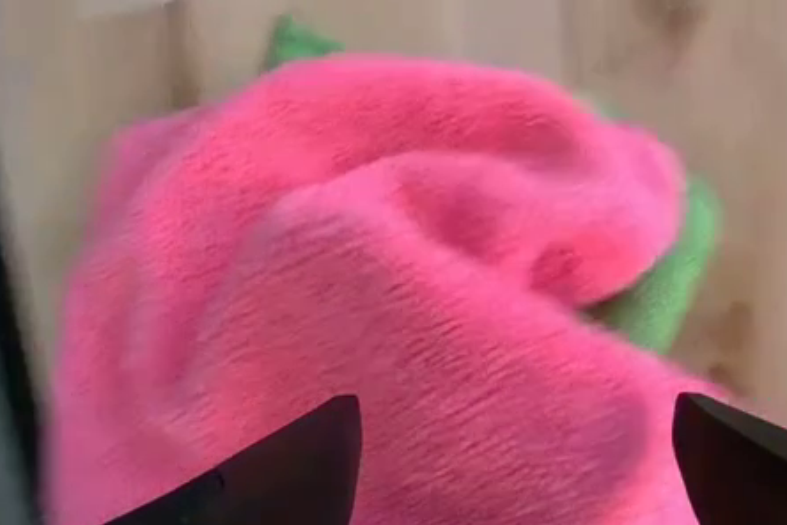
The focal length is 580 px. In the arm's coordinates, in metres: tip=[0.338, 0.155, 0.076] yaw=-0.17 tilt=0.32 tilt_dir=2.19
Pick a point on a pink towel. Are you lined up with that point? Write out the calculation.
Pink towel: pixel (422, 320)
Where the gripper would land: (532, 403)
Error right in the picture ≈ -0.024 m
Error up in the picture ≈ 0.016 m
Picture right, in the arm's axes = (cos(yaw), sin(yaw)) = (cos(-0.17), sin(-0.17)) = (0.986, -0.169)
Picture up, in the arm's axes = (-sin(yaw), cos(yaw)) = (0.169, 0.986)
Move = error right * picture right + error up * picture up = -0.024 * (0.986, -0.169) + 0.016 * (0.169, 0.986) = (-0.021, 0.020) m
New position = tip + move = (0.338, 0.155) + (-0.021, 0.020) = (0.317, 0.175) m
Distance to move = sqrt((-0.021)^2 + 0.020^2) = 0.029 m
Lined up (within 0.02 m)? 0.029 >= 0.02, so no
